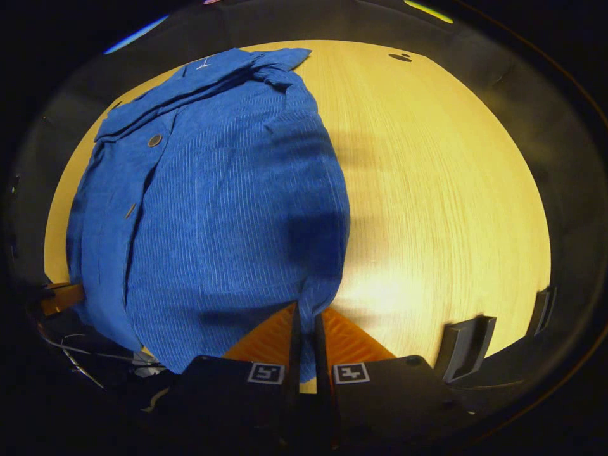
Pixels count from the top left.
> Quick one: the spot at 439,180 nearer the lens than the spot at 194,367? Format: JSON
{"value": false}
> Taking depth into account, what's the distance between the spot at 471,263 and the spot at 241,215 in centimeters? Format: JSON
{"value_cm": 20.3}
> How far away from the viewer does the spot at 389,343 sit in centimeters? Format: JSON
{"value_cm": 12.4}
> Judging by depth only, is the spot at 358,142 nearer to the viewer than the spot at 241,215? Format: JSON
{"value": false}
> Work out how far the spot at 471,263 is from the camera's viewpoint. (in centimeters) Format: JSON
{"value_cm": 13.4}
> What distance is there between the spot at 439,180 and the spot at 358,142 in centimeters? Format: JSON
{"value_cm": 8.8}
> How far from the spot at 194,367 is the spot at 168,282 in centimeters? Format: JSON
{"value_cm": 9.9}
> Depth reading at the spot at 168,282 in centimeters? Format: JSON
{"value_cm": 13.3}
